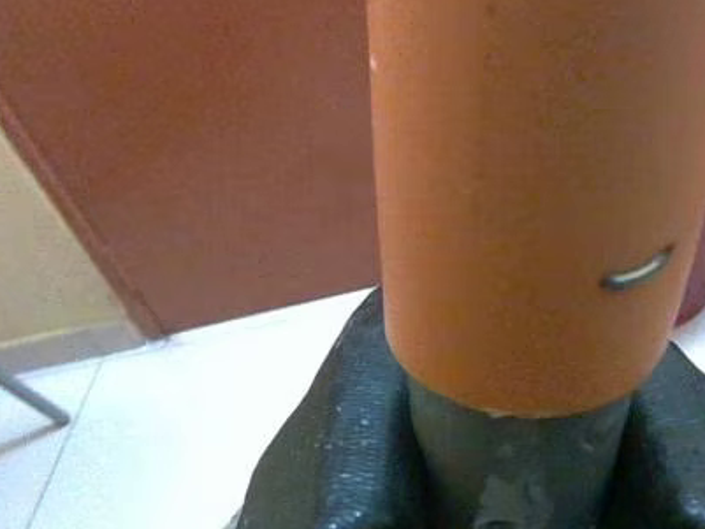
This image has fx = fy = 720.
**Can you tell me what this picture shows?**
It shows a close-up of an orange cylinder with a small curved piece of metal on its side, joined to a dark part below, in a room with a white tiled floor.

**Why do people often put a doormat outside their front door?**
People use a doormat to wipe dirt and moisture off their shoes before going inside.

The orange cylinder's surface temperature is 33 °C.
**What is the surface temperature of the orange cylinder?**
The orange cylinder's surface temperature is 33 °C.

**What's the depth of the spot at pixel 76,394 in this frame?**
Around 132.8 cm.

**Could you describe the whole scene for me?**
An orange cylinder with a small metal piece in its side fills much of the right half, with a dark grey part and shiny black material beneath it. Behind it are a reddish-brown panel that looks like a door, a yellowish wall and a white tiled floor. The end of a thin grey bar shows at the left edge.

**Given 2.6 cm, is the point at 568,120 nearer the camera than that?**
Nope.

